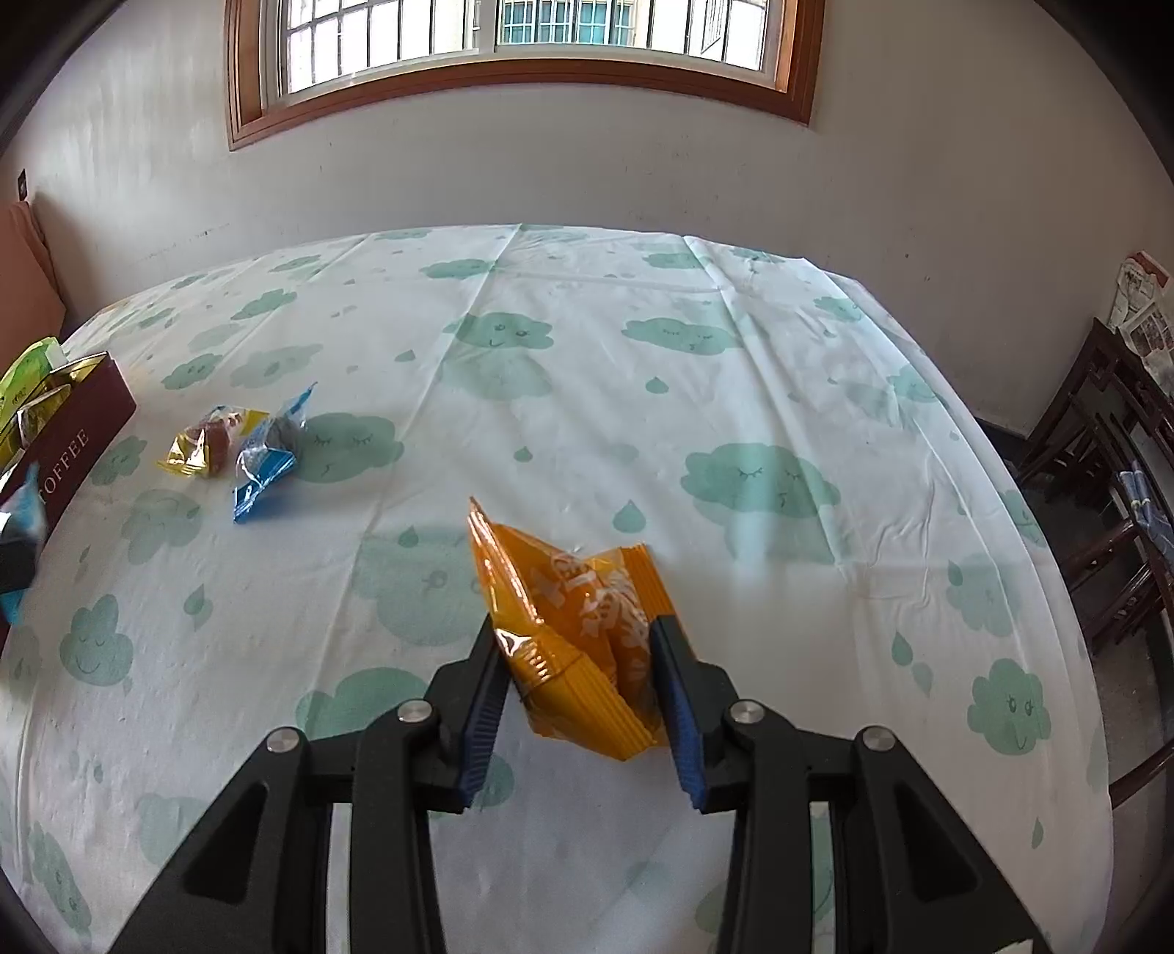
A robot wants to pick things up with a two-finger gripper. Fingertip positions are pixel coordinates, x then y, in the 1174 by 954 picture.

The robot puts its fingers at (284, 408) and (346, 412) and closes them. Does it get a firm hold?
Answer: Yes

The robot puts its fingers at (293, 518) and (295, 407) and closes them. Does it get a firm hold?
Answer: Yes

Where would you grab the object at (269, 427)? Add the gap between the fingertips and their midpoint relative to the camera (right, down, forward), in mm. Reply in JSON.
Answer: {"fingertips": [[259, 536], [314, 395]], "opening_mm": 87, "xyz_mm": [-125, -22, 165]}

